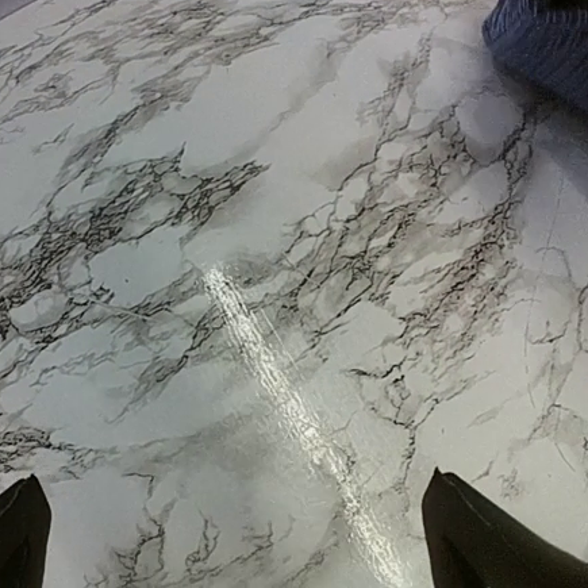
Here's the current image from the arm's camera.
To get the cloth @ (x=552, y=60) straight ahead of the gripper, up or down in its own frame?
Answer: Up.
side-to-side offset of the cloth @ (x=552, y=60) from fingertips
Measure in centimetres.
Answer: Right 21.8 centimetres.
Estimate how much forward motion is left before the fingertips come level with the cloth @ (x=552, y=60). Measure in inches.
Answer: 8.4 inches.
